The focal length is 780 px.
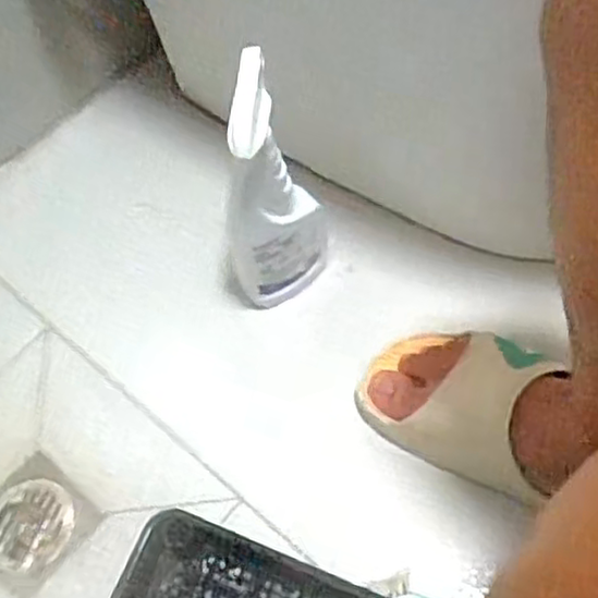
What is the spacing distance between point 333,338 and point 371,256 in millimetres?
94

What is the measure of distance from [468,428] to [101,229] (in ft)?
1.465

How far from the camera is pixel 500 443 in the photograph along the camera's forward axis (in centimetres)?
65.3

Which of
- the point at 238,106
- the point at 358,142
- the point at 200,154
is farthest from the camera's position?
the point at 200,154

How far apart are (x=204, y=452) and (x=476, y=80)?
411mm

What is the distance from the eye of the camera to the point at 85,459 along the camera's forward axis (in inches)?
28.76

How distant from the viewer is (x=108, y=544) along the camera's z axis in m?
0.683

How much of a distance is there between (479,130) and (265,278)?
0.238 meters

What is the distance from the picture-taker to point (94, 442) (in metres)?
0.736

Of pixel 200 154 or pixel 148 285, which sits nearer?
pixel 148 285

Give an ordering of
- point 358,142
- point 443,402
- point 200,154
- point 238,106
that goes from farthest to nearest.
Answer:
1. point 200,154
2. point 358,142
3. point 443,402
4. point 238,106

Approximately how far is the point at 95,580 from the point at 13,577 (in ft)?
0.243

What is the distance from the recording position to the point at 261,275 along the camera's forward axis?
73.1 centimetres

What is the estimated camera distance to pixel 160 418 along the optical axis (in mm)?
745

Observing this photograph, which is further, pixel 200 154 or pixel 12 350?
pixel 200 154

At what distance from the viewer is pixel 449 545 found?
687 mm

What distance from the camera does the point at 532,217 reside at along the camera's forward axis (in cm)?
73.1

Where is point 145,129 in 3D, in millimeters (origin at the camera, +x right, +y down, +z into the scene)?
(-176, -195, 885)

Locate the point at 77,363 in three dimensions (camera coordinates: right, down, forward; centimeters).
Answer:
(-21.8, 6.3, 77.0)

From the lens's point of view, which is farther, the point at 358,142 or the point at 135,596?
the point at 358,142

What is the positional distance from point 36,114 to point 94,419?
363 mm

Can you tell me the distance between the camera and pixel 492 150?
67.6 cm

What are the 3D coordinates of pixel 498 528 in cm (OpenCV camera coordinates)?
(17.2, 19.8, 67.3)
